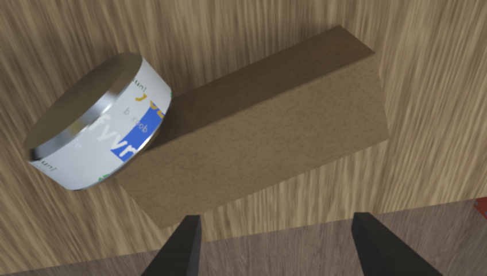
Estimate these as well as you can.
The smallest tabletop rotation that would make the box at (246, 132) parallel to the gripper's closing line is 21°.
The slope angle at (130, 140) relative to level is 30°.
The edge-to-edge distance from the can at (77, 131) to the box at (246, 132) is 0.006 m.
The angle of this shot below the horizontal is 54°.
